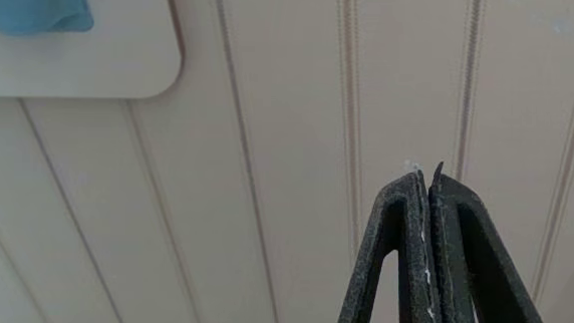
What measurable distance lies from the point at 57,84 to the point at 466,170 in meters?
0.46

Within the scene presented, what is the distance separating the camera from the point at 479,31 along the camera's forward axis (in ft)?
2.07

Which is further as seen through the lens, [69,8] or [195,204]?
[195,204]

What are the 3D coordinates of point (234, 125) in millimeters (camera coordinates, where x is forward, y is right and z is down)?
(753, -57, -38)

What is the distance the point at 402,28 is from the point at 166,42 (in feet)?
0.78

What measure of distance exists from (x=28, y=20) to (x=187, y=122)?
7.50 inches

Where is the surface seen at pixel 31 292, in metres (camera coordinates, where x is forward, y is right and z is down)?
(1.004, -0.376, 0.197)

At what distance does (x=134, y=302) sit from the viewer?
3.239 feet

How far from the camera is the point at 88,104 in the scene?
0.77m

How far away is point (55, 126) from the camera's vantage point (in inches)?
31.13

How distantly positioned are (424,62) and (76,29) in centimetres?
34.8

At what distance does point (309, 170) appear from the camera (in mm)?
777

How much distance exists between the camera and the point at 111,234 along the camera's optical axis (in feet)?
2.95

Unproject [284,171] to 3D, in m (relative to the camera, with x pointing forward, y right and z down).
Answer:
(0.785, -0.001, 0.013)

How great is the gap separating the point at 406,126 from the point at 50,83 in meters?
0.38

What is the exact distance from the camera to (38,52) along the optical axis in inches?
27.96

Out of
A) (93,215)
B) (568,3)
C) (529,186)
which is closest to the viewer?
(568,3)

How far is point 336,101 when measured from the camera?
71.2 centimetres

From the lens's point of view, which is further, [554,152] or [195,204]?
[195,204]

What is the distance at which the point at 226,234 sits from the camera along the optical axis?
2.849 feet

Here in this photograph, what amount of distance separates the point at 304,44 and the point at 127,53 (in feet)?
0.59

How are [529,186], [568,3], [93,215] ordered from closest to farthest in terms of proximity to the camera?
[568,3]
[529,186]
[93,215]

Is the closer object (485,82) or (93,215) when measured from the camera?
(485,82)
